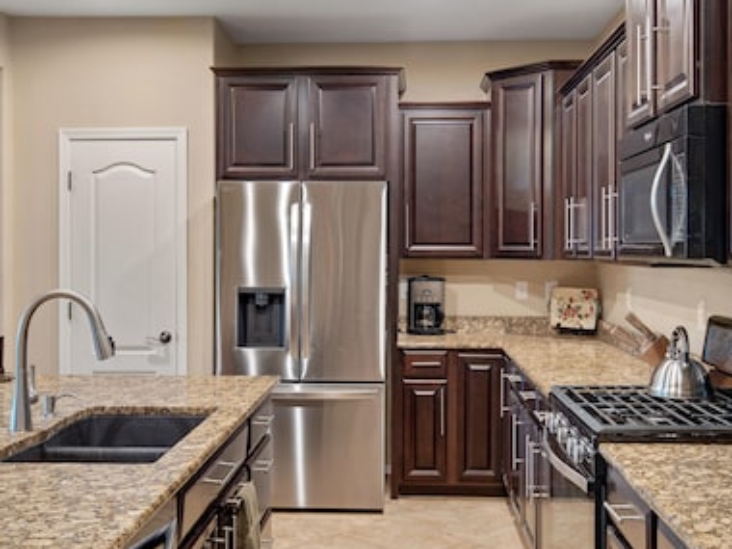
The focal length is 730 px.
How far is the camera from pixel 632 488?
1.73 meters

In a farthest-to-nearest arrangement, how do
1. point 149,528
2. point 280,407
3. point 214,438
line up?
point 280,407 → point 214,438 → point 149,528

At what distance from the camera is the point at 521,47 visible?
475 cm

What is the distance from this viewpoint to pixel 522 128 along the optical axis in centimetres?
427

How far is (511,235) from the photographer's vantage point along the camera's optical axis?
14.2 feet

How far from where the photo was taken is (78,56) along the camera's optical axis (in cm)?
431

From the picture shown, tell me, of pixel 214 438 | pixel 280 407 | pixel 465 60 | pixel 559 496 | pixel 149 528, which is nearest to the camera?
pixel 149 528

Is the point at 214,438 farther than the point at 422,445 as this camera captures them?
No

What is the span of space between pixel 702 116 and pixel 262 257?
2.55 meters

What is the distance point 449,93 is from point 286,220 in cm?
153

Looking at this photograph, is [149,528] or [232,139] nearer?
[149,528]

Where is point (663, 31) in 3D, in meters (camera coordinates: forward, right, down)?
(2.24, 0.92, -0.75)

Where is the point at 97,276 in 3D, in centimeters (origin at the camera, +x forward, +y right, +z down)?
(431, -158, 1)

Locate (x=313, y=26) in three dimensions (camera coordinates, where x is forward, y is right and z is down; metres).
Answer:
(4.41, -0.32, -1.51)

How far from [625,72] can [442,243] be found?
1845 millimetres

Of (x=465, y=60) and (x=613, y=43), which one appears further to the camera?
(x=465, y=60)

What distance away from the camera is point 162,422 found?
2.43m

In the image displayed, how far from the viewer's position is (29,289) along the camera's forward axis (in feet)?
14.5

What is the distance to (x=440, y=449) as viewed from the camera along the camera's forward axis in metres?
4.24

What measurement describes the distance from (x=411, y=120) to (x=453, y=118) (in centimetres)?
26

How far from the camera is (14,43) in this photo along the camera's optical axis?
4.32 meters

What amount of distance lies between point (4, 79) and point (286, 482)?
284cm

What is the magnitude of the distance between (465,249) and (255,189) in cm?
131
